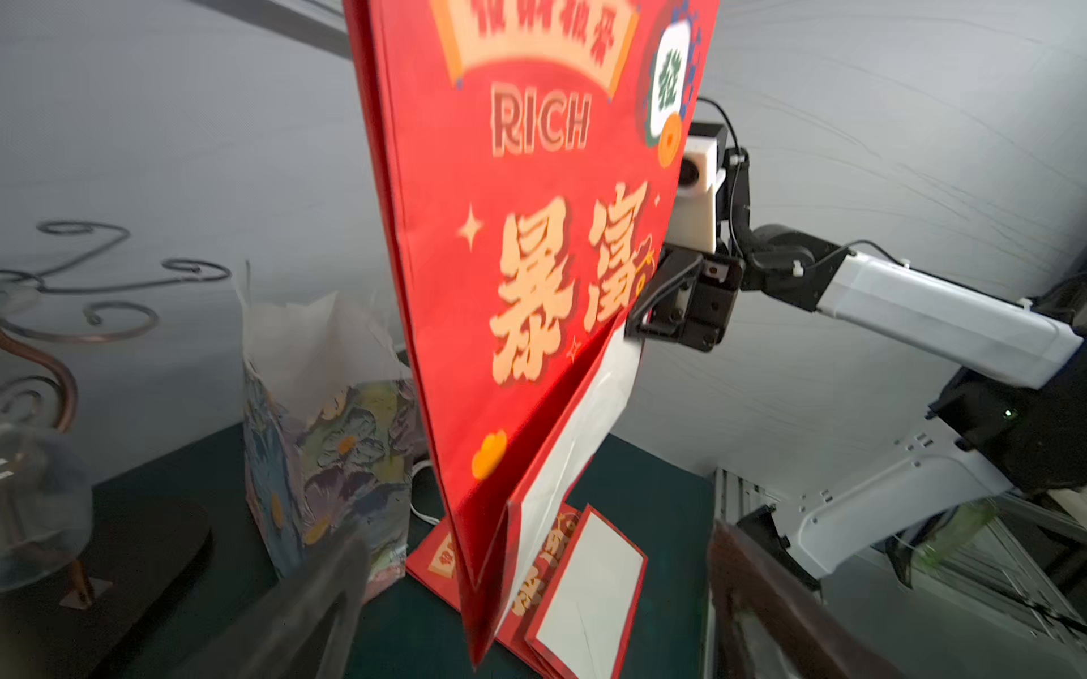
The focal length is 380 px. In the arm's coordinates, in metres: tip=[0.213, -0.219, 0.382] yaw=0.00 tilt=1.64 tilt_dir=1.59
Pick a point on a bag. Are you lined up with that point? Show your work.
Bag: pixel (530, 235)
Where the gripper would land, going straight down: below the picture
Error right in the picture ≈ -0.015 m
Error up in the picture ≈ 0.030 m
Picture right, in the arm's axes = (cos(yaw), sin(yaw)) = (cos(0.00), sin(0.00)) = (1.000, 0.000)
Picture up, in the arm's axes = (-sin(yaw), cos(yaw)) = (0.000, 1.000)
Move = error right * picture right + error up * picture up = -0.015 * (1.000, 0.000) + 0.030 * (0.000, 1.000) = (-0.015, 0.030) m
New position = tip + move = (0.213, -0.219) + (-0.015, 0.030) = (0.198, -0.189) m
Distance to move = sqrt((-0.015)^2 + 0.030^2) = 0.034 m
Lined up (within 0.02 m)? 0.034 >= 0.02, so no
